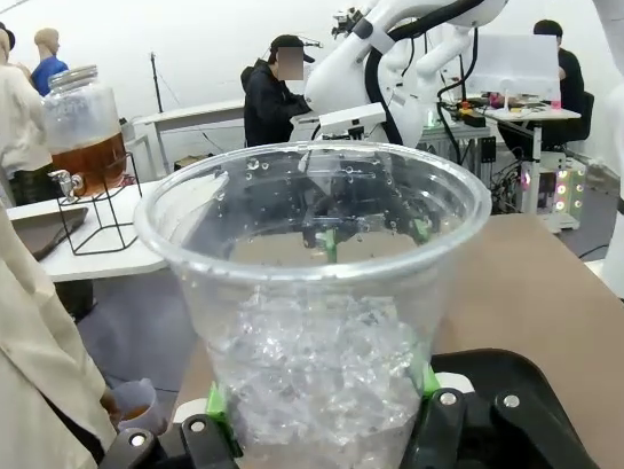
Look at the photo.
Operator: Guess how far the spot at pixel (263,39) is from the lens. Answer in feet. Answer in a sentence.
Robot: It's roughly 11 feet from the lens.
Operator: Please tell me the depth of the spot at pixel (527,211) as seen from the camera. Answer in feet. Answer in a sentence.
Robot: The camera is 8 feet from the spot at pixel (527,211).
Operator: closest to cam between the spot at pixel (181,13) and the spot at pixel (356,132)? Answer in a sentence.
Robot: I'd say the spot at pixel (356,132).
Operator: is the spot at pixel (25,131) closer than 9 feet to the camera
Robot: Yes.
Operator: Does the gap between the lens and the spot at pixel (558,154) exceed 3.3 feet?
Robot: Yes.
